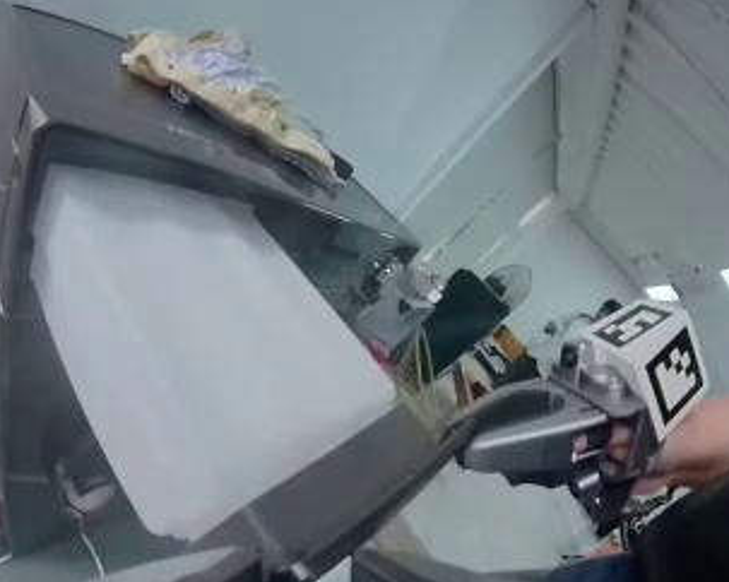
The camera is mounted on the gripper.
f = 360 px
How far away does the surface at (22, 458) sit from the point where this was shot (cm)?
27.1
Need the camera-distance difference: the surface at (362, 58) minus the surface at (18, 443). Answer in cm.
97.0
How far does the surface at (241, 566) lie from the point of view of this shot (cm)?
7.0
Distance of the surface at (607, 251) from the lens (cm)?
495.8
